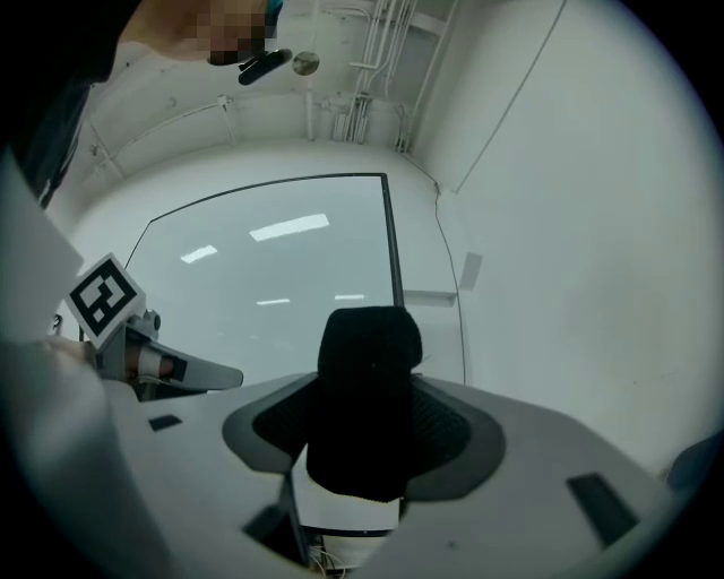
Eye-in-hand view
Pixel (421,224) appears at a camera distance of 38.2 inches.
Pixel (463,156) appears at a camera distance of 32.8 inches.
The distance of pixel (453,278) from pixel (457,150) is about 34.9 inches.
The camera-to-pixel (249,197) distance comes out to 18.3 inches.
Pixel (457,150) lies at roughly 34.3 inches from the camera.
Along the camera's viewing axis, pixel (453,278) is 33.0 inches out.
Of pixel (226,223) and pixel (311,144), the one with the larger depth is pixel (311,144).
